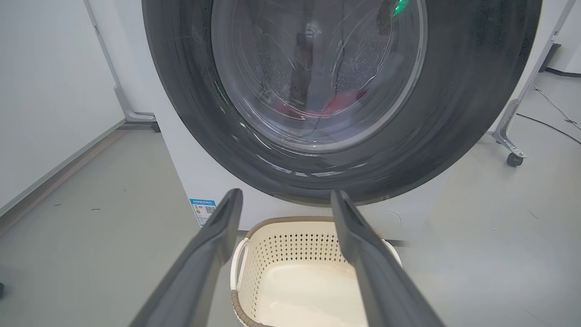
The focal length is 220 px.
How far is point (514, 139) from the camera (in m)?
1.08
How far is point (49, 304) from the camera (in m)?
0.47
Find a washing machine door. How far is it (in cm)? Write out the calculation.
Location: (454, 114)
Edge pixels: (172, 103), (505, 103)
Size in the image = 505 - 172 = 333 px
Actual size: about 46.7 cm
Depth = focal length * actual size / size in the image = 220 * 46.7 / 333 = 30.9 cm
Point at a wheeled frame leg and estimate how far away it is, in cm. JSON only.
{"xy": [504, 134], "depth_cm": 96.6}
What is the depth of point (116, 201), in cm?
74.2
